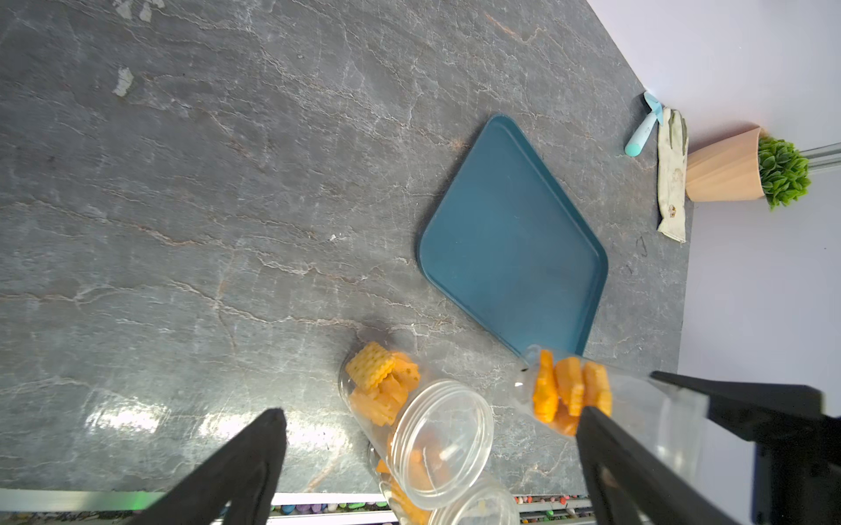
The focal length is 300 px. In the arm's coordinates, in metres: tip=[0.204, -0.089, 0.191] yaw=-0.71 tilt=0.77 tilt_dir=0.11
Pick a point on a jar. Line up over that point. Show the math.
Jar: pixel (425, 420)
Going straight down, the gripper lands at: (304, 337)
Error right in the picture ≈ 0.036 m
Error up in the picture ≈ -0.026 m
Picture right, in the arm's axes = (cos(yaw), sin(yaw)) = (cos(-0.71), sin(-0.71)) = (0.758, -0.652)
Picture up, in the arm's axes = (-sin(yaw), cos(yaw)) = (0.652, 0.758)
Move = error right × picture right + error up × picture up = 0.036 × (0.758, -0.652) + (-0.026) × (0.652, 0.758) = (0.010, -0.043) m
New position = tip + move = (0.204, -0.089) + (0.010, -0.043) = (0.214, -0.132) m
Length of the move = √(0.010² + (-0.043)²) = 0.044 m
Lined up before the move (within 0.02 m)? 0.044 ≥ 0.02, so no
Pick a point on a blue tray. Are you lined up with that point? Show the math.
Blue tray: pixel (512, 256)
Going straight down, the gripper lands at: (304, 337)
Error right in the picture ≈ 0.238 m
Error up in the picture ≈ 0.071 m
Picture right, in the arm's axes = (cos(yaw), sin(yaw)) = (cos(-0.71), sin(-0.71)) = (0.758, -0.652)
Picture up, in the arm's axes = (-sin(yaw), cos(yaw)) = (0.652, 0.758)
Move = error right × picture right + error up × picture up = 0.238 × (0.758, -0.652) + 0.071 × (0.652, 0.758) = (0.227, -0.101) m
New position = tip + move = (0.204, -0.089) + (0.227, -0.101) = (0.431, -0.190) m
Length of the move = √(0.227² + (-0.101)²) = 0.248 m
Lined up (within 0.02 m)? 0.248 ≥ 0.02, so no
